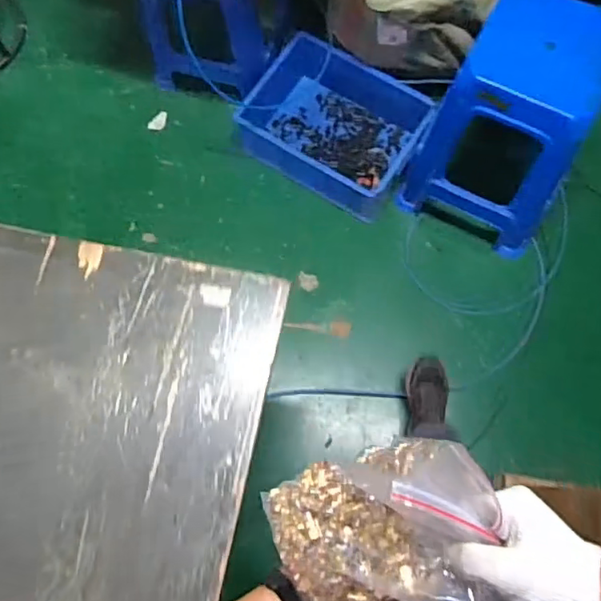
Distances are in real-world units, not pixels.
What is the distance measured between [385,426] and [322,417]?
18.2 cm

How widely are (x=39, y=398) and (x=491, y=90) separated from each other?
1.096 meters

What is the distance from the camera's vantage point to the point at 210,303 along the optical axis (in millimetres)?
887

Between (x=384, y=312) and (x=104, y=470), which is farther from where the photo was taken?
(x=384, y=312)

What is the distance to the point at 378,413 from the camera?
164.4 cm

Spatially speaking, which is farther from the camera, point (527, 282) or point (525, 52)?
point (527, 282)

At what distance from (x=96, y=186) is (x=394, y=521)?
1.525m

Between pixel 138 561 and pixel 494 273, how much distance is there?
1251 mm

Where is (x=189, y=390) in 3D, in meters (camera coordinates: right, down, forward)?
(-0.160, 0.130, 0.852)

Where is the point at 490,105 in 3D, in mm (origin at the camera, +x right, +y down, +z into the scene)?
(423, -432, 1327)

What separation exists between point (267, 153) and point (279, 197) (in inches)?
5.15

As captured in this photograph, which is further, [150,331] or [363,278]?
[363,278]

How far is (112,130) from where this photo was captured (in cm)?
185.8

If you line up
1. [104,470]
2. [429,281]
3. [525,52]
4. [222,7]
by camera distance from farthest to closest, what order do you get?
[429,281], [222,7], [525,52], [104,470]

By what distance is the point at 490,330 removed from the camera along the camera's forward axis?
1.626 m

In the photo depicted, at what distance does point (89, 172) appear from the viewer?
5.884 feet

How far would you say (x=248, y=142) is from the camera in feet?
5.787

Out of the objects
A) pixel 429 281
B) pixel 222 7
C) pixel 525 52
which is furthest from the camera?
pixel 429 281

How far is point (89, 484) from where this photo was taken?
0.820 m

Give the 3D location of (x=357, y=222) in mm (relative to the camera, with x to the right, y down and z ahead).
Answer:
(168, -231, 1760)

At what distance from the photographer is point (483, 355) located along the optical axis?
5.303 feet

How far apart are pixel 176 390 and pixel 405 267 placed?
103.9 centimetres

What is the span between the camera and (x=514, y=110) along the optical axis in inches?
52.41
